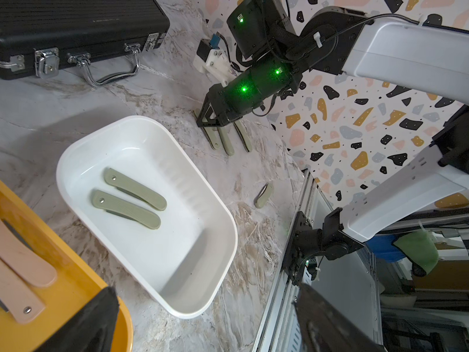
> Is the yellow tub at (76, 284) left or right of the gripper, and by how much?
A) left by 146 mm
B) right by 146 mm
A) left by 146 mm
> Which way is the black case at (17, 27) from the fingertips, left or right, and how far?
A) right by 205 mm
B) left by 205 mm
B) left by 205 mm
> Compute the distance along the gripper's forward axis from the finger tips to the black case.
A) 641 mm
B) 358 mm
C) 200 mm
C) 200 mm
